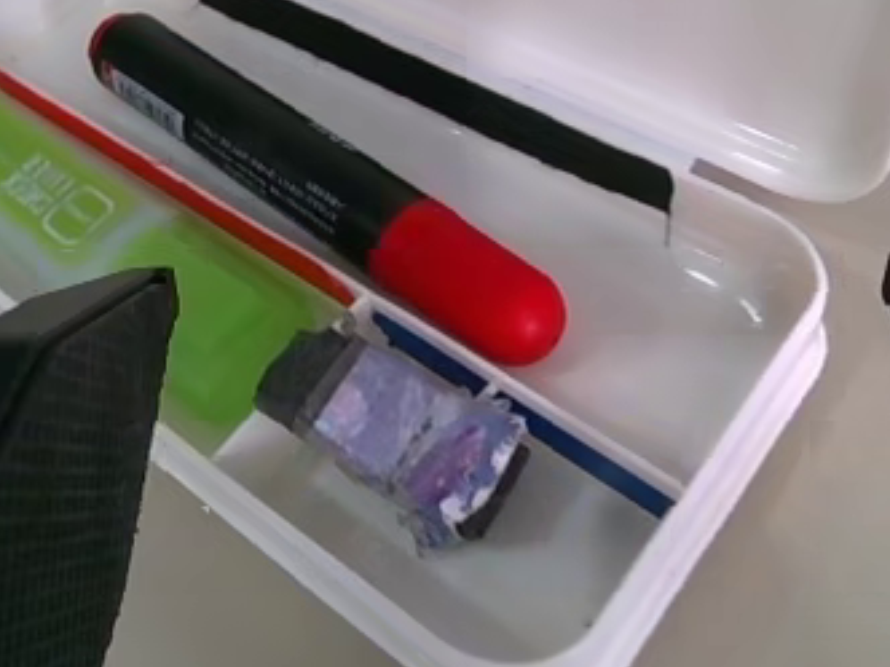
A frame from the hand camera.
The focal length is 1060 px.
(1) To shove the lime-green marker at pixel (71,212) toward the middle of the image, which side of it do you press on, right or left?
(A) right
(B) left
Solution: B
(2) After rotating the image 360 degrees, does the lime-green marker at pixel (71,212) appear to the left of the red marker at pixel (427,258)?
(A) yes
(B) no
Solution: A
